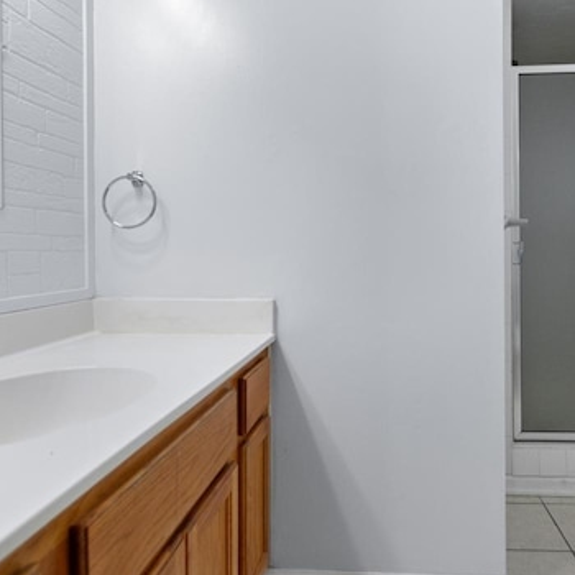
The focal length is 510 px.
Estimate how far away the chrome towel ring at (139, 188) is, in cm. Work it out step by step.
Edges: (129, 171), (129, 230)
Actual size ≈ 17.9 cm
Size in the image = 230 - 171 = 59 px
Depth = focal length · actual size / size in the image = 510 · 17.9 / 59 = 154.7 cm
